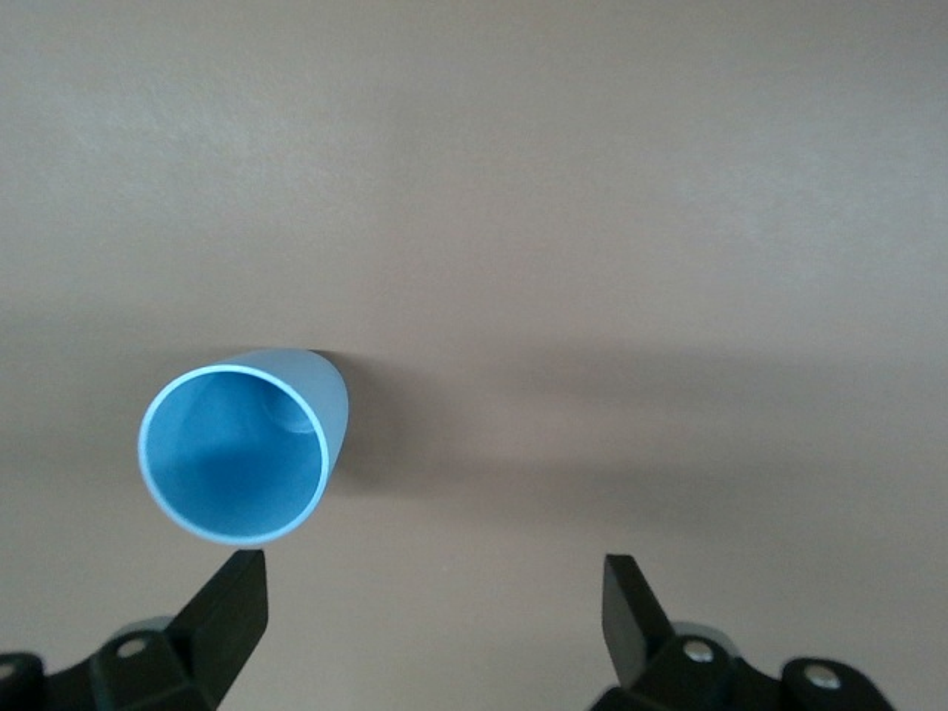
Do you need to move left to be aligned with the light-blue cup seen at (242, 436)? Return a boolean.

True

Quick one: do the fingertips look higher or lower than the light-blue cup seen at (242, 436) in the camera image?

Lower.

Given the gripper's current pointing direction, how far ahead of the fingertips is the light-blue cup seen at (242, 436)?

About 0.154 meters.

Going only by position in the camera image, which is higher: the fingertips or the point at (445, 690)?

The fingertips.

